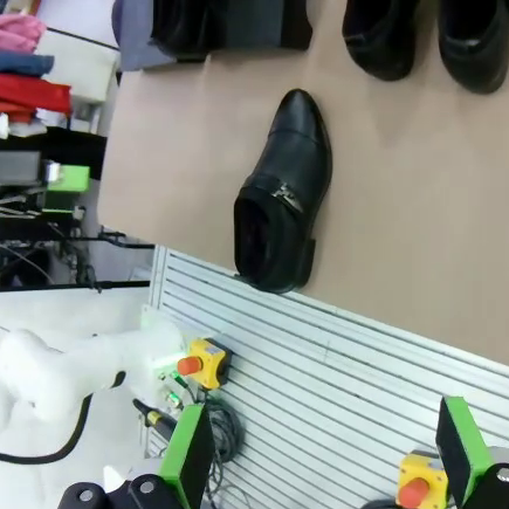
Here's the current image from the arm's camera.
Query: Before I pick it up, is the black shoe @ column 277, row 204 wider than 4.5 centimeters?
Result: Yes.
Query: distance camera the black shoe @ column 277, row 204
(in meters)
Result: 0.498
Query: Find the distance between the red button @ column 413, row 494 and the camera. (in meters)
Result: 0.544
